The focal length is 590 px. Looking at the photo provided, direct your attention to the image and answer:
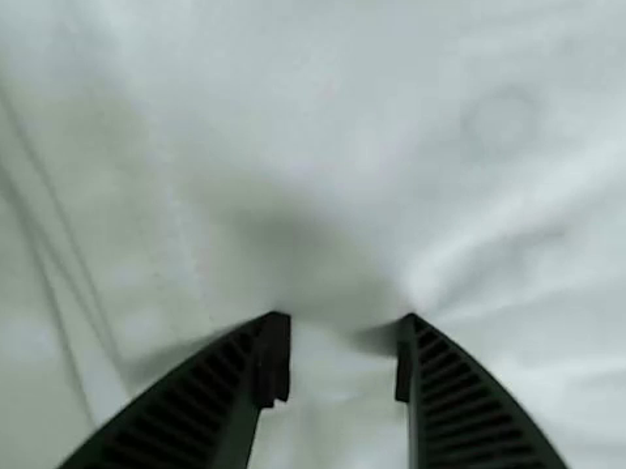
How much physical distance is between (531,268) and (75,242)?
0.101 meters

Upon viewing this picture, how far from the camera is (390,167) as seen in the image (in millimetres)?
125

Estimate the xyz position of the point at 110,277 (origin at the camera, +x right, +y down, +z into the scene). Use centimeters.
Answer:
(-4.4, 0.9, 12.7)

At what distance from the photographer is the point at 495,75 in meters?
0.122

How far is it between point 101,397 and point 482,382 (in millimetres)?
91

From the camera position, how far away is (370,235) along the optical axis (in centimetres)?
12.9

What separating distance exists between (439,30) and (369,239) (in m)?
0.045

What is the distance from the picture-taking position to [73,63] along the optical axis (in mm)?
112

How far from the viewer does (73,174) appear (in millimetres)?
118

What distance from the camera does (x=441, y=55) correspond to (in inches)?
4.70

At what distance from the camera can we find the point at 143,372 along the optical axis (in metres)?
0.137

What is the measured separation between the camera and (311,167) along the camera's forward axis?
123 millimetres

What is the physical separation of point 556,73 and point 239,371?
87 millimetres

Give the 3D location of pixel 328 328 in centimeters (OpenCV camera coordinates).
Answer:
(0.4, 2.2, 14.0)

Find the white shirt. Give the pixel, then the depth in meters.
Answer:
(327, 128), 0.121 meters
